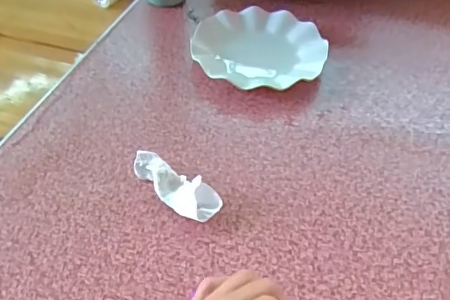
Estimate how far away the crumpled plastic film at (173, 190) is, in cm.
46.5
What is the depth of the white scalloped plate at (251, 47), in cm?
61.9
